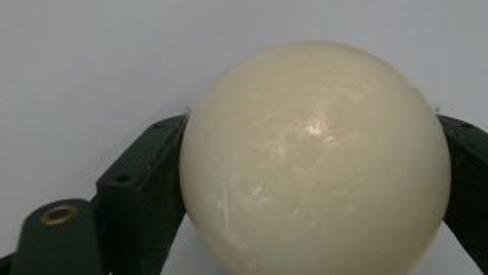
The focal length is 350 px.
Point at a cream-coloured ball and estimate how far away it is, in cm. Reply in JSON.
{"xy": [315, 168], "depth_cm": 6.9}
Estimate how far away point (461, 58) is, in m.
0.163
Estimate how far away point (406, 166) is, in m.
0.071
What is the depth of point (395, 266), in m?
0.069
